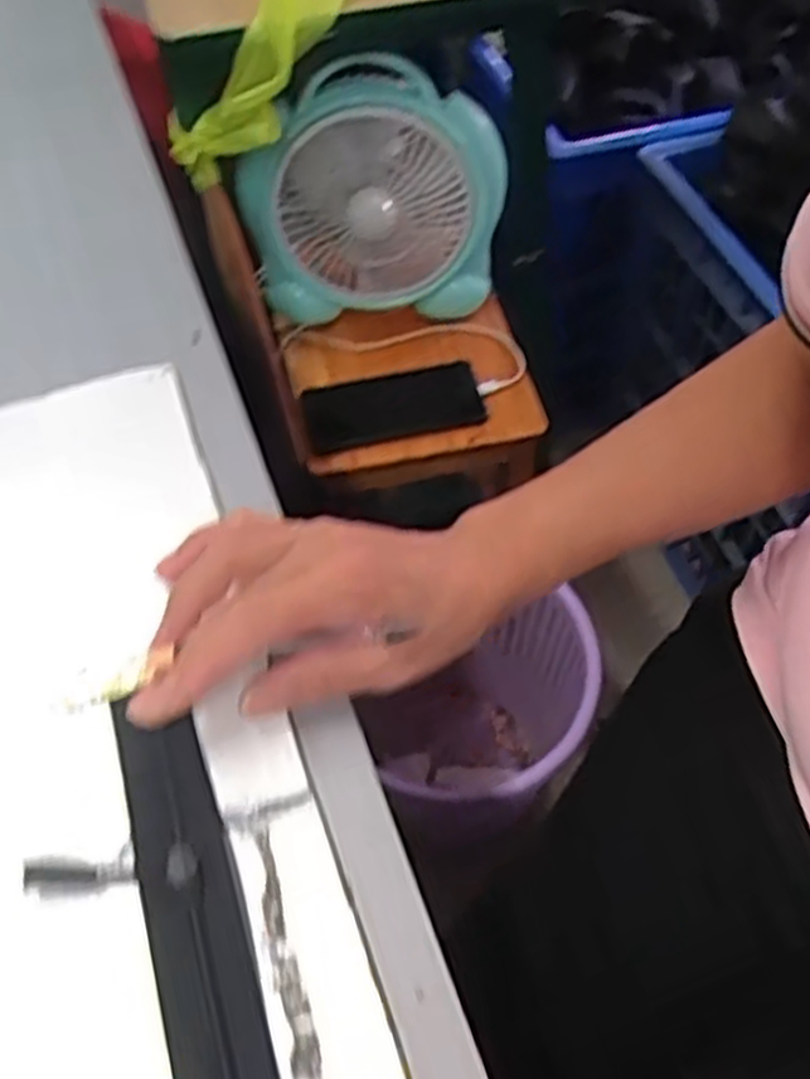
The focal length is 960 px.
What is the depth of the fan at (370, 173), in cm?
93.1
